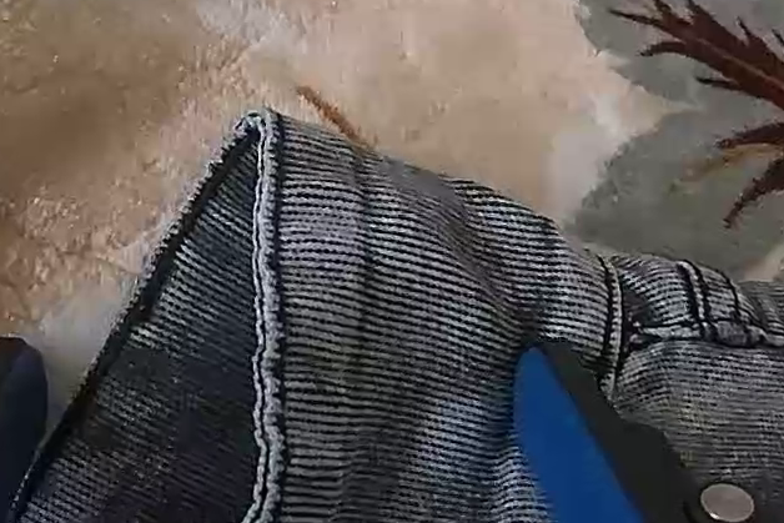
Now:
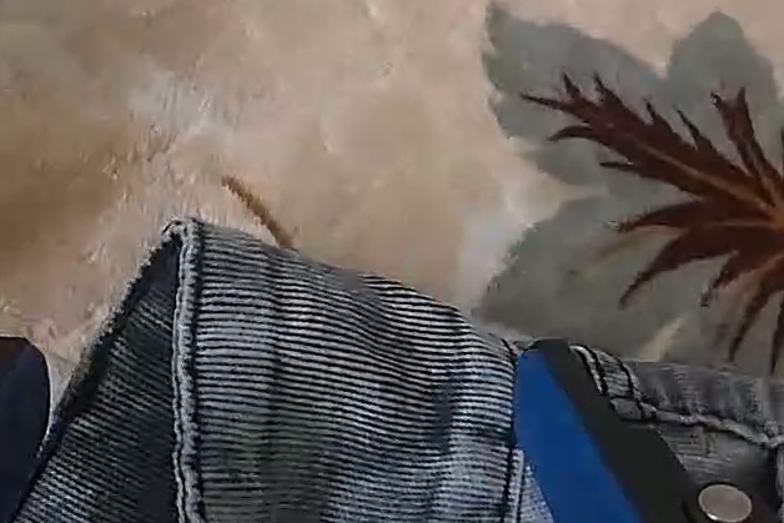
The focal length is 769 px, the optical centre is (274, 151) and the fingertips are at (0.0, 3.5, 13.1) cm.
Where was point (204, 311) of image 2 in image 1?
[286, 203]
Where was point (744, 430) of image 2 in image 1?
out of view
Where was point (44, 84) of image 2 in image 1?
out of view
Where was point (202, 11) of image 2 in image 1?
out of view
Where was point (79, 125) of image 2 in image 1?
[144, 31]
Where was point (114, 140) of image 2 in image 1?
[181, 47]
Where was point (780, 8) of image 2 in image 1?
out of view
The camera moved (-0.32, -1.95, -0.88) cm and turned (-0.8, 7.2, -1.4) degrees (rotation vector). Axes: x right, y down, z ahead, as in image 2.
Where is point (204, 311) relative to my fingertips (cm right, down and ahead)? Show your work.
Match in image 1: (286, 203)
Lens distortion: small
Corrected for the turn = (286, 203) rotated by (0.8, -7.2, 1.4) degrees = (188, 192)
Parallax in y = 192 - 311 = -119 px
Pixels from centre = 192 - 151 = 41 px
Depth = (focal length · move down - pixels from centre · move ahead) / parallax = (769 · (-1.95) - 41 · (-0.88)) / (-119) = (-1499.55 - (-36.08)) / (-119) = -1463.47 / (-119) = 12.3 cm
Right of the camera = (x - centre x) · depth / focal length = (204 - 274) · 12.3 / 769 = -1.1 cm
Down from the camera = (y - centre y) · depth / focal length = (311 - 151) · 12.3 / 769 = 2.6 cm
From the fingertips = (right, down, depth) - fingertips = (-1.1, 2.6, 12.3) - (0.0, 3.5, 13.1) = (-1.1, -0.9, -0.8) cm
If I closed now, would that point be between the fingertips? maybe
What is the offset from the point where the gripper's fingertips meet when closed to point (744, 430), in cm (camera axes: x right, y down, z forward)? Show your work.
Match in image 1: out of view, so can't triangulate
Estimated depth ≈ 13.6 cm
Right of the camera ≈ 10.2 cm
Down from the camera ≈ 6.0 cm
From the fingertips = (right, down, depth) - fingertips = (10.2, 6.0, 13.6) - (0.0, 3.5, 13.1) = (10.2, 2.5, 0.5) cm
If I closed now, would that point be between the fingertips? no
